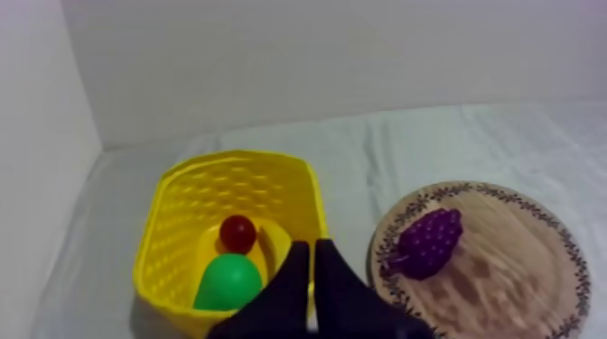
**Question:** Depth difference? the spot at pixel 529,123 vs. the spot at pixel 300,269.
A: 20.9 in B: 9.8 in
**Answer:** A

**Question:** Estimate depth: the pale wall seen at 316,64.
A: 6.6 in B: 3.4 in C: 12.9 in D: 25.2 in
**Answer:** D

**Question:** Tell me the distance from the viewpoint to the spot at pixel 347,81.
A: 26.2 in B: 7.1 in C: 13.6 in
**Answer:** A

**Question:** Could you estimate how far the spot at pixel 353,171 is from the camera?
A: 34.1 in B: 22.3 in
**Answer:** B

